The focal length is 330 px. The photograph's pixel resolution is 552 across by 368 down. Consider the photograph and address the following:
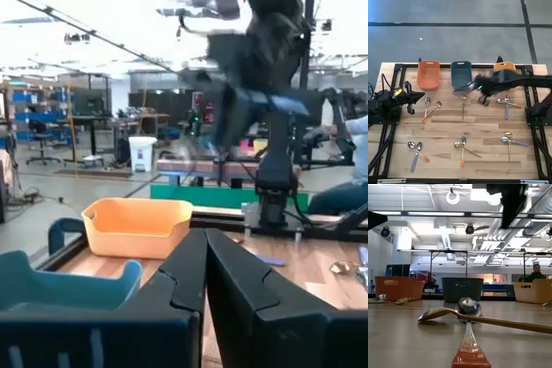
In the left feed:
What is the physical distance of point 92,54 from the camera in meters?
5.26

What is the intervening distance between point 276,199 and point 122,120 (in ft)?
16.32

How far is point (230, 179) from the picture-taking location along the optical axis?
1.78 metres

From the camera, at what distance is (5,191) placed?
3.49 metres

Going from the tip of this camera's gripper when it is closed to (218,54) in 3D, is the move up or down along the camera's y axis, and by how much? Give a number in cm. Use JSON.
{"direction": "up", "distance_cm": 16.1}

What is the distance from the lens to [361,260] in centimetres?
61.5

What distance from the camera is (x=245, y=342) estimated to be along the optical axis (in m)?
0.07

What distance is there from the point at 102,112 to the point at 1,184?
94.78 inches

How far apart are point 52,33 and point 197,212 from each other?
526.0 centimetres

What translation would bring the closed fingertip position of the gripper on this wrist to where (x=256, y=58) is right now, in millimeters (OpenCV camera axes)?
(77, -166, 278)

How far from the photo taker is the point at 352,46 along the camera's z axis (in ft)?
14.84

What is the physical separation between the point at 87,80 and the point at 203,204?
430.9 centimetres

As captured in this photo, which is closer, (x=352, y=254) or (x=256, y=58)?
(x=256, y=58)

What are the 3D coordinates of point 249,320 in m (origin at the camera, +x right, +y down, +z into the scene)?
(0.012, 0.026, 0.064)

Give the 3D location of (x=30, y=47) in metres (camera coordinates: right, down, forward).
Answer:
(-2.381, -2.125, 5.081)

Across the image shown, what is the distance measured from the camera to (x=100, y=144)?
605.1 cm

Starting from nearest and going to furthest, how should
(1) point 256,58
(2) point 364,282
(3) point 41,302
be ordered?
(1) point 256,58, (3) point 41,302, (2) point 364,282

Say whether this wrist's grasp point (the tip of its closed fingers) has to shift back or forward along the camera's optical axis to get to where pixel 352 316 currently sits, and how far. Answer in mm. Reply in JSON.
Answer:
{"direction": "back", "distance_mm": 74}

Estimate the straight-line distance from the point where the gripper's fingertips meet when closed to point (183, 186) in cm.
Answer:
167.4

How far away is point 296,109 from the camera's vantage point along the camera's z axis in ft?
1.24

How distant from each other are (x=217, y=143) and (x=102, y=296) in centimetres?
25.2

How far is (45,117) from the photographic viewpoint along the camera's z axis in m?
5.33

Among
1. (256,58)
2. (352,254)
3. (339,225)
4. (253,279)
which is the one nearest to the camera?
(253,279)

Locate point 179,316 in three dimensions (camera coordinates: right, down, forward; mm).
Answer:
(-1, 14, 35)

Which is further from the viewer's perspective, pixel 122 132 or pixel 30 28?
pixel 122 132

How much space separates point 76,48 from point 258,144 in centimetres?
418.9
